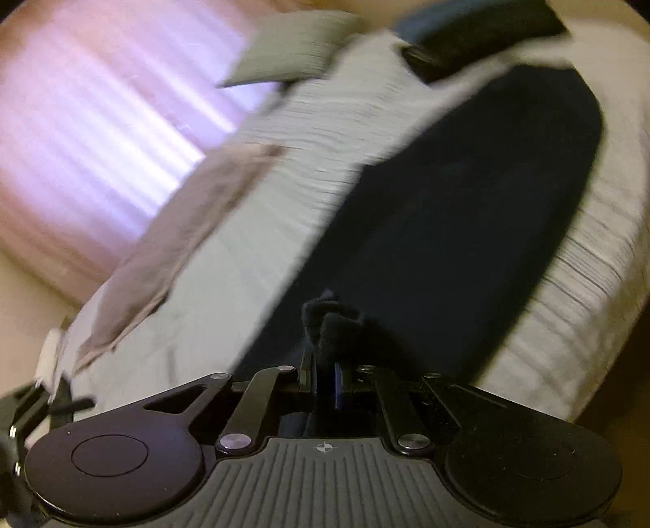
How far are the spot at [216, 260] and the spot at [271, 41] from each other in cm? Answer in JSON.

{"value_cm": 67.9}

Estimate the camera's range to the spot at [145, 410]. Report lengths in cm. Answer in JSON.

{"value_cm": 6.1}

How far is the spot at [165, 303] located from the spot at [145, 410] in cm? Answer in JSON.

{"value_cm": 61.6}

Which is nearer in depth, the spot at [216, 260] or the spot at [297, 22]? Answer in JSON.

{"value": "spot at [216, 260]"}

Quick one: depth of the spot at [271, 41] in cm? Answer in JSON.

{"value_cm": 67.6}

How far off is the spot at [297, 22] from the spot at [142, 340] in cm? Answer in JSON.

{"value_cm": 94.3}

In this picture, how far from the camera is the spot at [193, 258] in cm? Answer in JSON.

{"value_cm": 62.0}

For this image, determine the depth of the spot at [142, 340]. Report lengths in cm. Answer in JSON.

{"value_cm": 58.3}

